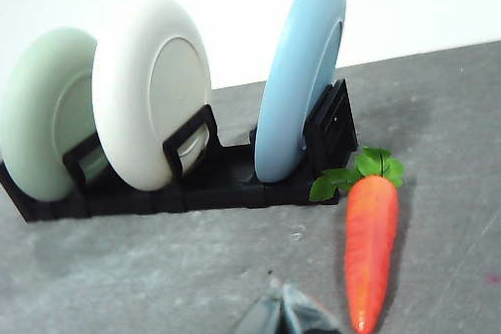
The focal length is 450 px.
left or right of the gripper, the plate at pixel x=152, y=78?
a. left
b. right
a
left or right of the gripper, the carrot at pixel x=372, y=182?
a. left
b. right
b
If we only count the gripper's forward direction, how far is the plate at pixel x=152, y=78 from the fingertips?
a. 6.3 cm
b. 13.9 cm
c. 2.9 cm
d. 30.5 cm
d
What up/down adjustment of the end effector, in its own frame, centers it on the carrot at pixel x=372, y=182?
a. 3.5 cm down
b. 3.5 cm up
a
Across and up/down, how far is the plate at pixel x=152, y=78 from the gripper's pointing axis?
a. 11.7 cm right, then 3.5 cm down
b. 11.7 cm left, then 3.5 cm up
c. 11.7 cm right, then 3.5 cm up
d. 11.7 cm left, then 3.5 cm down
b
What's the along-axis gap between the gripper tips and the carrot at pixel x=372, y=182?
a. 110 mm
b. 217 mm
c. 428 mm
b
